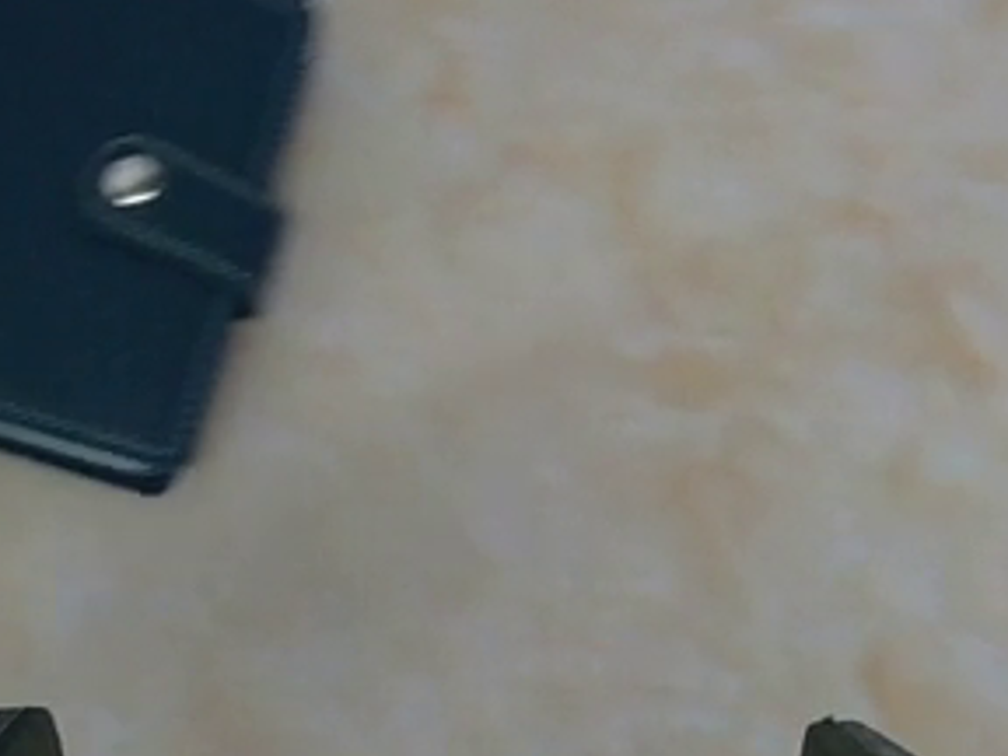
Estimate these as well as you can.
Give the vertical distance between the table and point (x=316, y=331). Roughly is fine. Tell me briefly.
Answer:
It's 0 inches up.
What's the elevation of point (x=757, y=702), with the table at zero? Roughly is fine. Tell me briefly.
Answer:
It's 0 inches up.
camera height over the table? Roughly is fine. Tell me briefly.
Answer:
The camera is at 12 inches.
